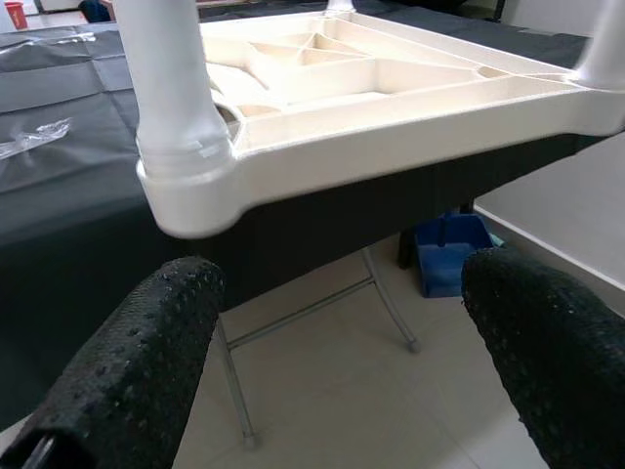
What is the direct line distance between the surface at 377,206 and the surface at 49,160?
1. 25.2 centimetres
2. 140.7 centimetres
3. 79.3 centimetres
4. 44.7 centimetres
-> 1
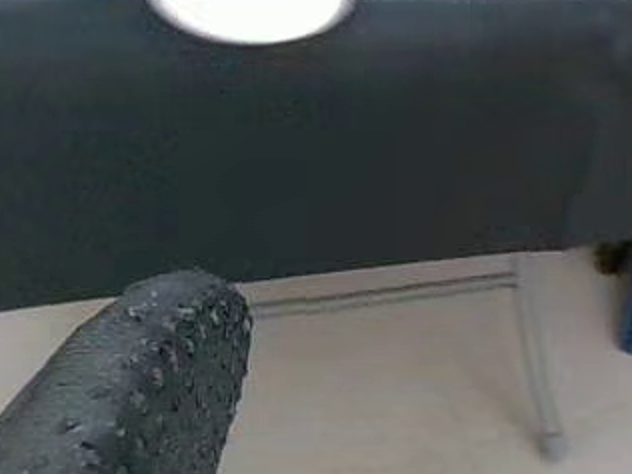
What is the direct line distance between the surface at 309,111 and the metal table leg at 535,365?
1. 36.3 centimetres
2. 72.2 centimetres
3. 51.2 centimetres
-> 2
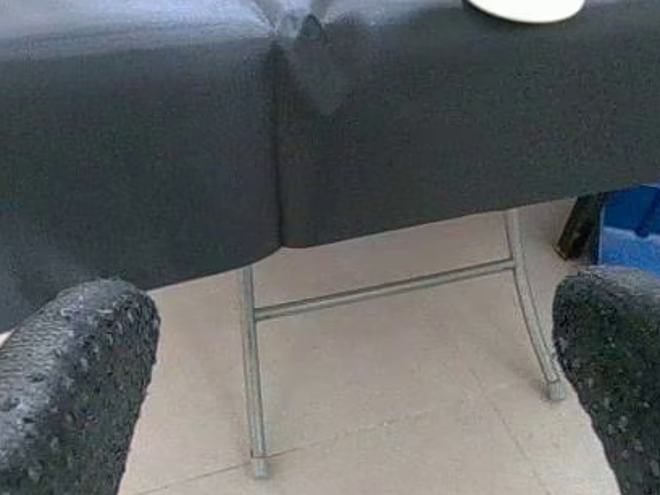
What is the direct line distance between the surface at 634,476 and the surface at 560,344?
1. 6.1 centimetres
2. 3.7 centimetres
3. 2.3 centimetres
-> 3
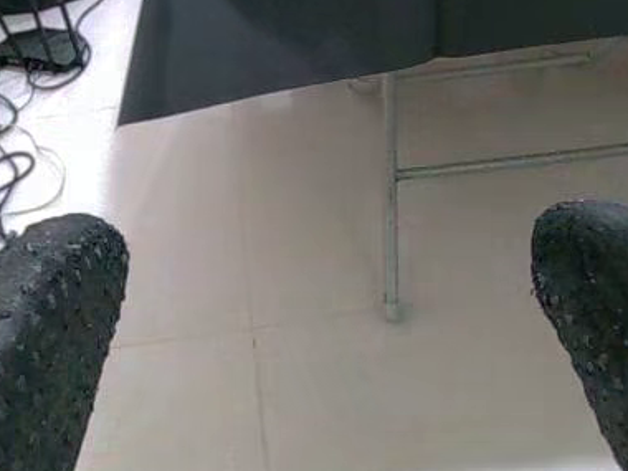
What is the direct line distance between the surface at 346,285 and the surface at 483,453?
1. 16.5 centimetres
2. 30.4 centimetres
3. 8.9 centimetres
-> 2
